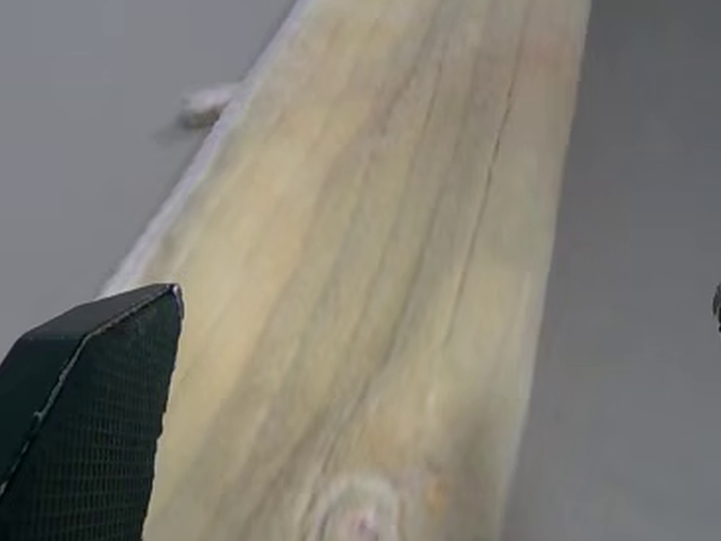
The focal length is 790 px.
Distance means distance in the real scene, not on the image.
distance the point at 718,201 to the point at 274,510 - 15.2 cm
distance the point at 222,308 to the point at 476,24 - 12.9 cm
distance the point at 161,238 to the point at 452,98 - 9.3 cm
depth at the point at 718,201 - 22.0 cm
